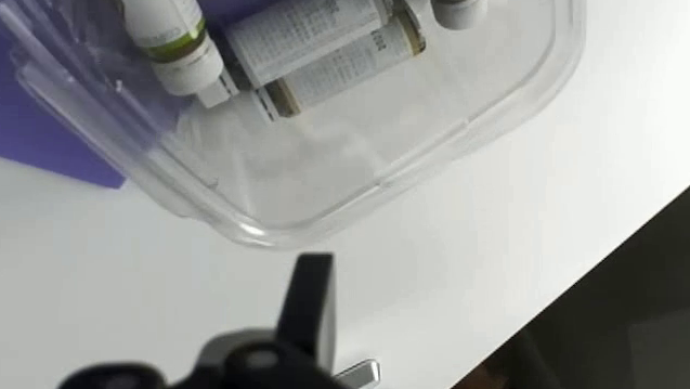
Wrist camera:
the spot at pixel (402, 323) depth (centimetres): 51.3
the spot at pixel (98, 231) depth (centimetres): 35.1
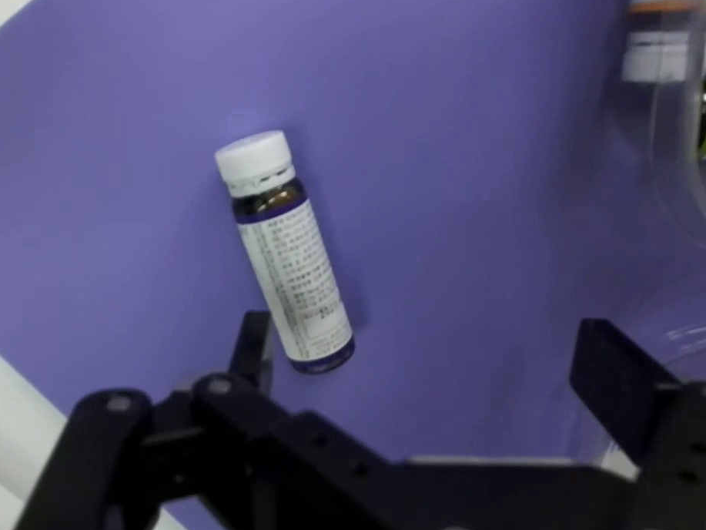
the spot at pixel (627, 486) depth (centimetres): 9.2
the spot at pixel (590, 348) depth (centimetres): 15.6
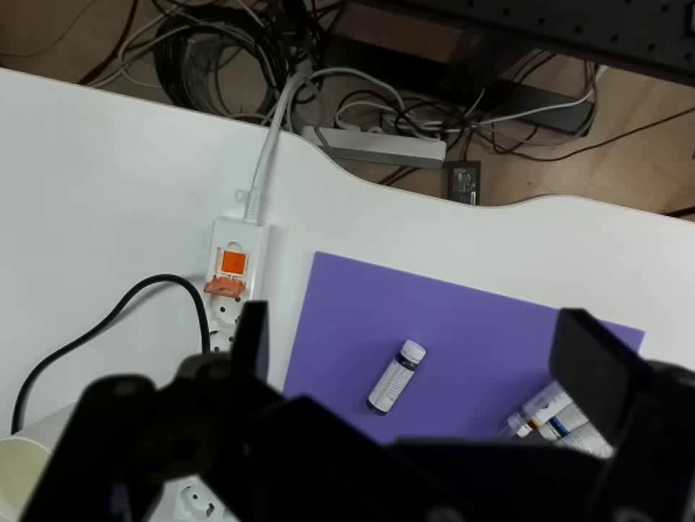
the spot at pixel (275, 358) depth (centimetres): 55.0
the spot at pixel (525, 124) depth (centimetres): 119.5
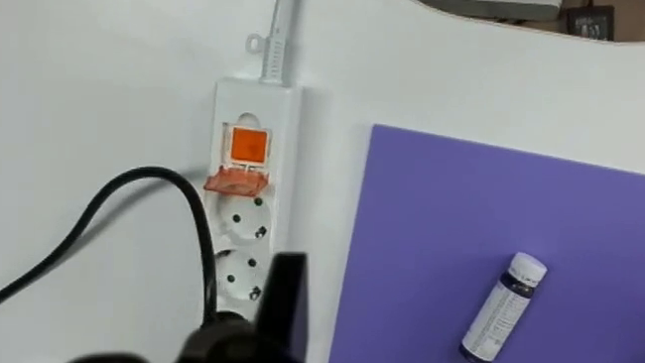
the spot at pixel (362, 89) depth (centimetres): 47.7
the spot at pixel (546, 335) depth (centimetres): 47.9
